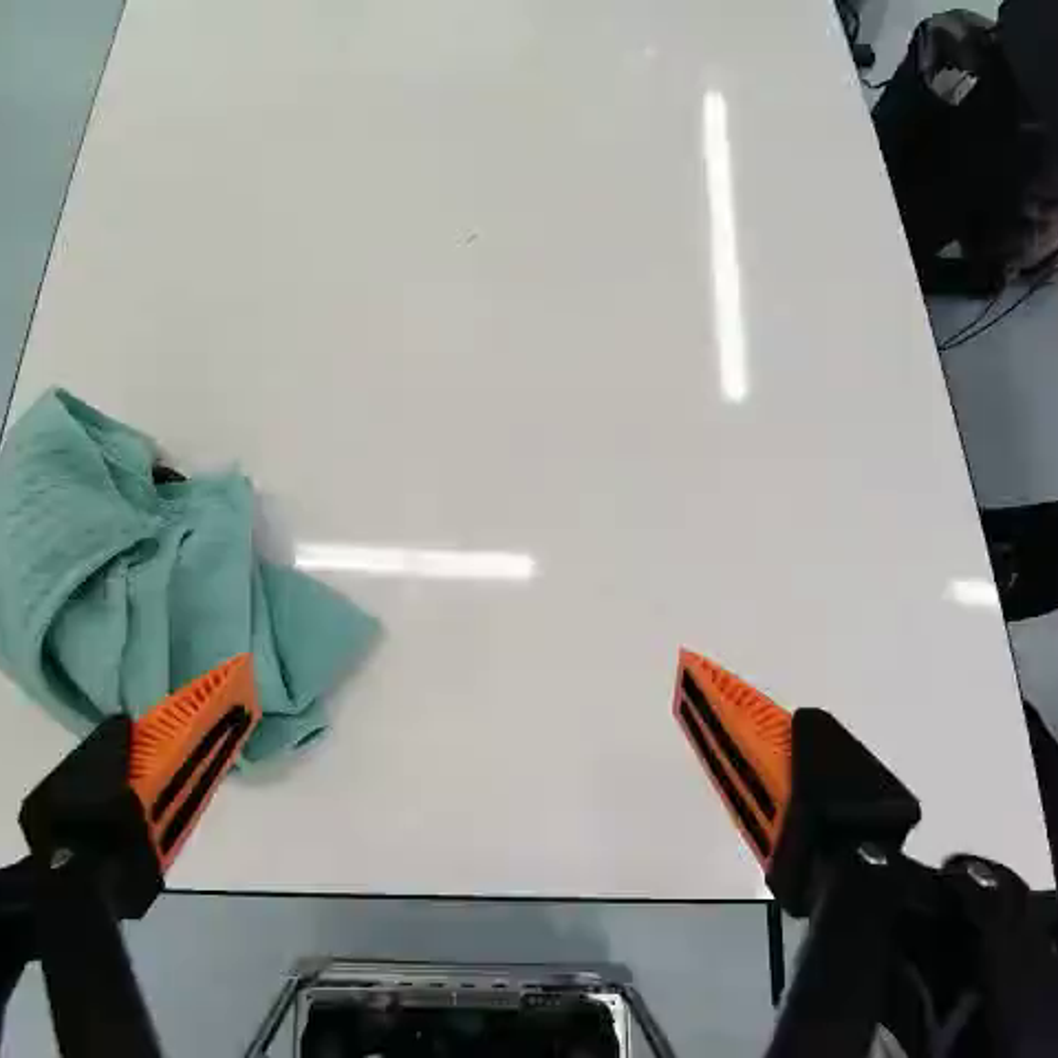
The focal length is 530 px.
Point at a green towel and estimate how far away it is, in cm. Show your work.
Pixel: (102, 583)
Endpoints: (67, 720), (241, 474)
Size in pixels = sqrt((241 - 67)^2 + (720 - 474)^2) = 301 px
Actual size: about 14.2 cm
Distance = focal length * actual size / size in pixels = 530 * 14.2 / 301 = 25.0 cm
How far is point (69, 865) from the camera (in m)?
0.102
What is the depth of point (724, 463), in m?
0.318
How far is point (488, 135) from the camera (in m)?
0.382
